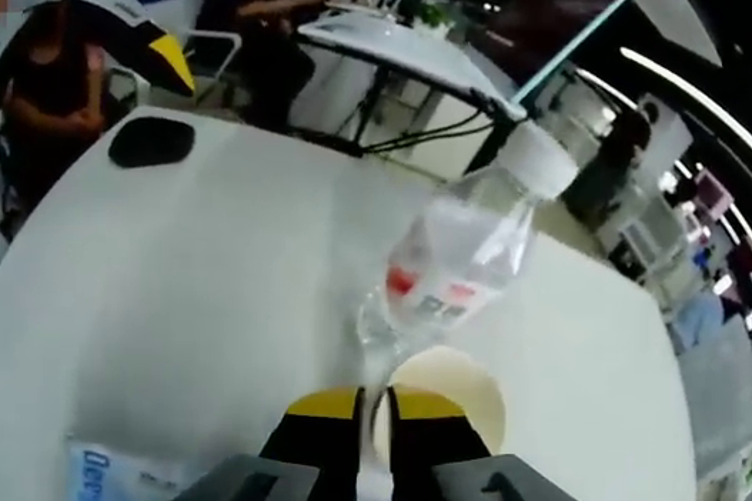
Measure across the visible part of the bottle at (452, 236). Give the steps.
Real span ~ 5.4 cm
Endpoints: (421, 213), (510, 280)
Span in the image = sqrt((510 - 421)**2 + (280 - 213)**2) = 111 px
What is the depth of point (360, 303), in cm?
23.7
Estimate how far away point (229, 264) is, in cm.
21.2
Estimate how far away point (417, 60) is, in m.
0.272
